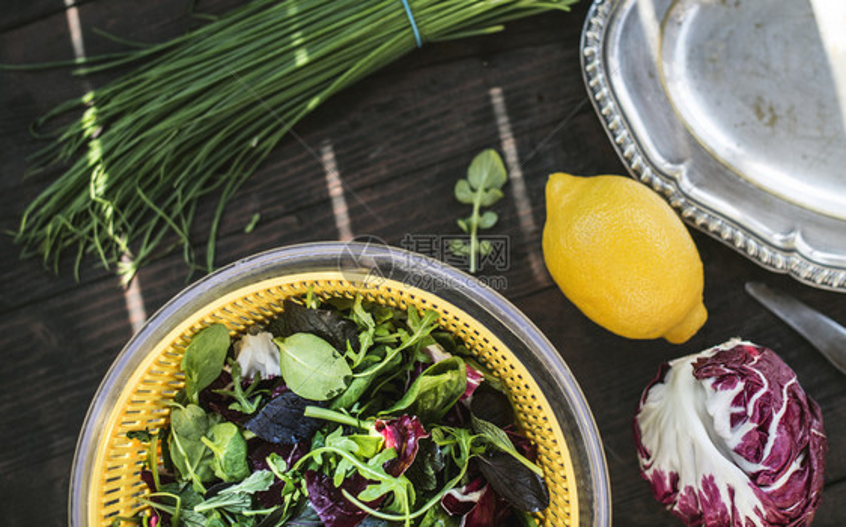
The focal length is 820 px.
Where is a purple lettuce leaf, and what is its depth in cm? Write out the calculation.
Location: (401, 441)
Endpoints: (398, 476), (404, 414)
Apparent span = √((404 − 398)² + (476 − 414)²) = 62 px
Real span ≈ 2.5 cm
Depth = focal length × real span / apparent span = 820 × 2.5 / 62 = 33.1 cm
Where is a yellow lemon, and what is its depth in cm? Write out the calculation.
Location: (623, 256)
Endpoints: (550, 176), (694, 333)
Apparent span = √((694 − 550)² + (333 − 176)²) = 213 px
Real span ≈ 9.3 cm
Depth = focal length × real span / apparent span = 820 × 9.3 / 213 = 35.8 cm
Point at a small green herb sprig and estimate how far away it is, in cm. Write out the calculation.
Location: (479, 198)
Endpoints: (470, 271), (489, 149)
Apparent span = √((489 − 470)² + (271 − 149)²) = 123 px
Real span ≈ 6.2 cm
Depth = focal length × real span / apparent span = 820 × 6.2 / 123 = 41.3 cm
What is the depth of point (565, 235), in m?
0.368
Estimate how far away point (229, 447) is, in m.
0.342
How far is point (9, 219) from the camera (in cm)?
43.5
